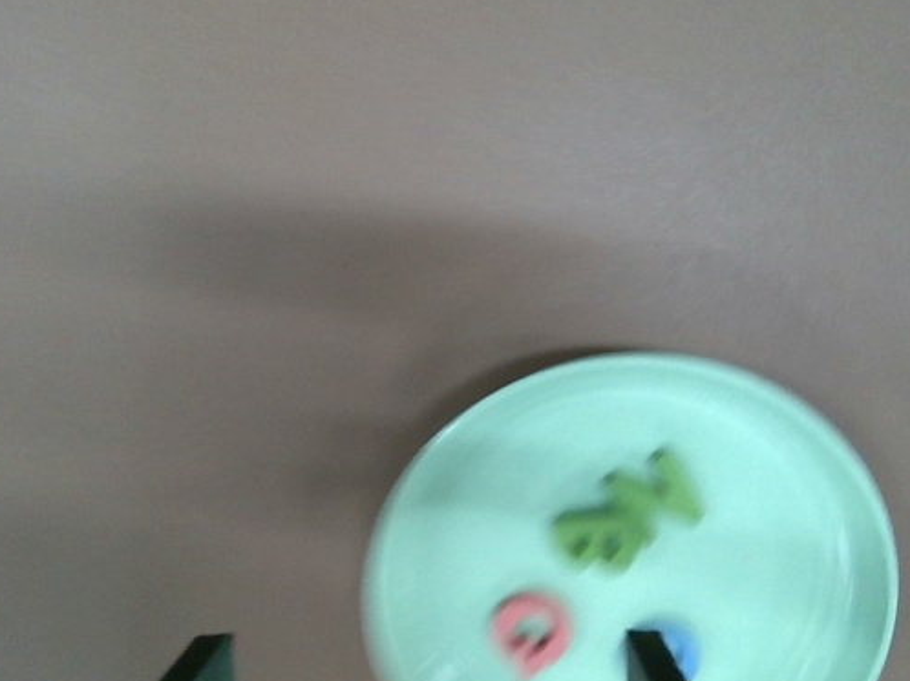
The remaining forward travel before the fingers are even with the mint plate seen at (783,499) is 112mm.
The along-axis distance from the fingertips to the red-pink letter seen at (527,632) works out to 128mm.
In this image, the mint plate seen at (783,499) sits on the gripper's right.
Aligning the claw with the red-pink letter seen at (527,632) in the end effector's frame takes 34mm right and 58mm down.
